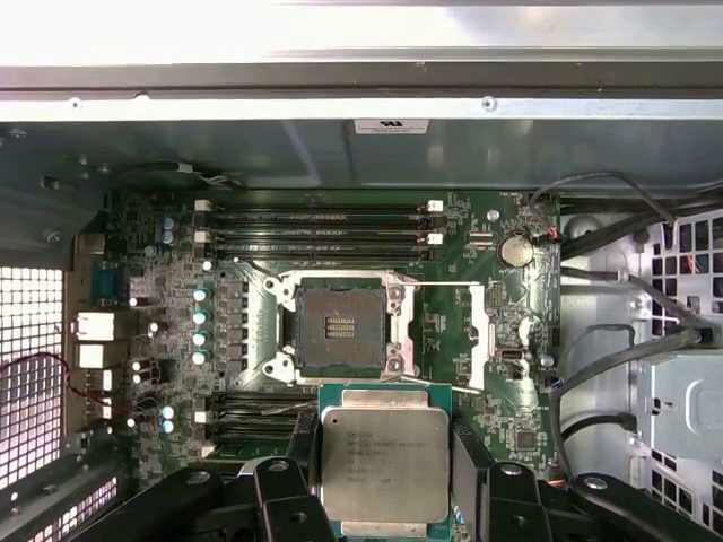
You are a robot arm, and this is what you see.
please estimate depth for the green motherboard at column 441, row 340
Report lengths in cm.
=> 29.6 centimeters.
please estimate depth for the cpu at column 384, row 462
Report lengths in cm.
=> 14.5 centimeters.
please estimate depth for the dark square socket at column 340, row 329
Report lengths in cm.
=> 29.5 centimeters.
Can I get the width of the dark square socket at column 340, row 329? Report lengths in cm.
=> 5.7 centimeters.
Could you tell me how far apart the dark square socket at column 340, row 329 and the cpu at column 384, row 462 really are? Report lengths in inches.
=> 6.1 inches.
